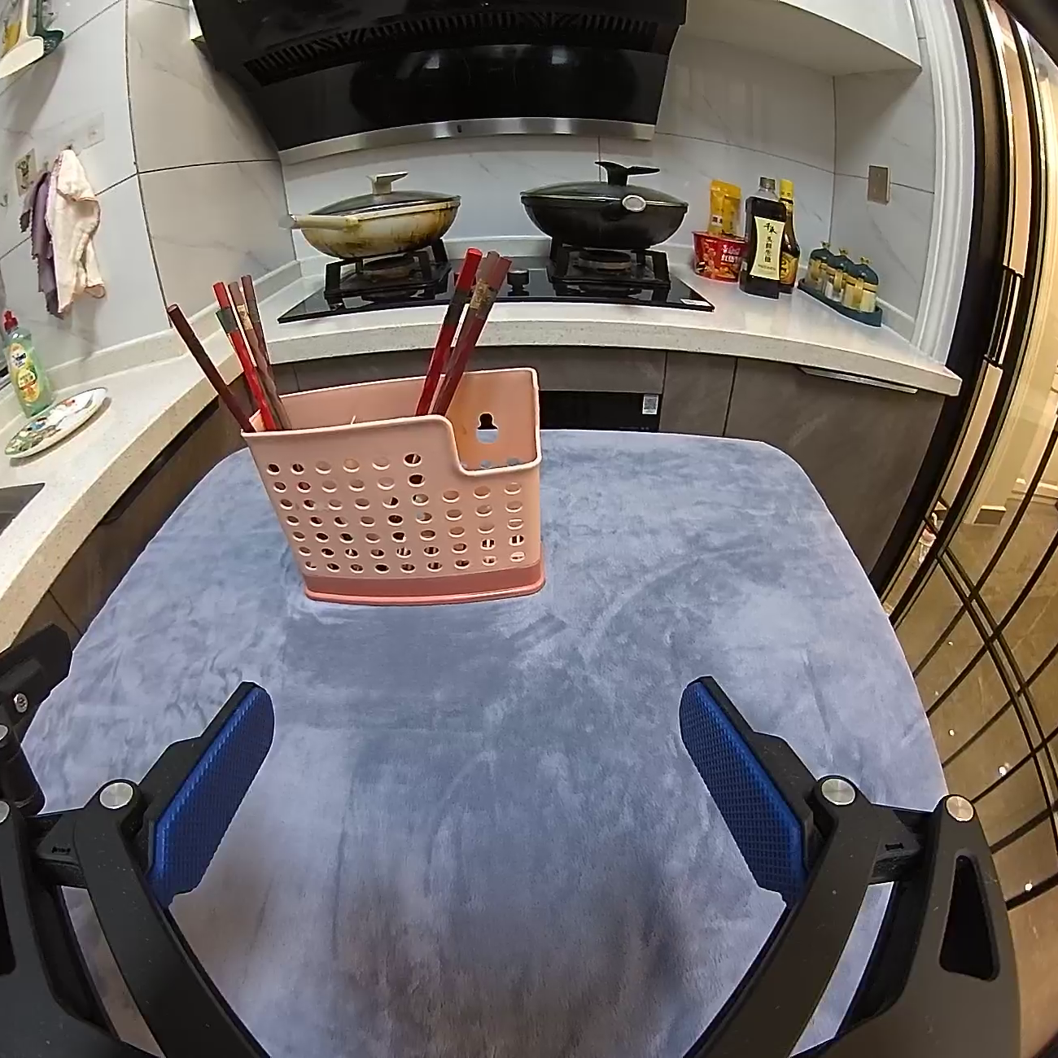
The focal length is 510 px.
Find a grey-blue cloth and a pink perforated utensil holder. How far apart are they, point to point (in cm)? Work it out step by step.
Grey-blue cloth: pixel (476, 846), depth ≈ 22.8 cm
Pink perforated utensil holder: pixel (395, 509), depth ≈ 31.2 cm
Offset across the image ≈ 18.6 cm
Depth offset = 31.2 - 22.8 = 8.4 cm
Distance = √(offset across the image² + depth offset²) = √(18.6² + 8.4²) = 20.4 cm
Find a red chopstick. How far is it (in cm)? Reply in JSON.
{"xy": [467, 273], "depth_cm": 23.8}
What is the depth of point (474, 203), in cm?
101.9
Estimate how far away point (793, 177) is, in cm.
83.4
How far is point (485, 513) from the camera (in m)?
0.317
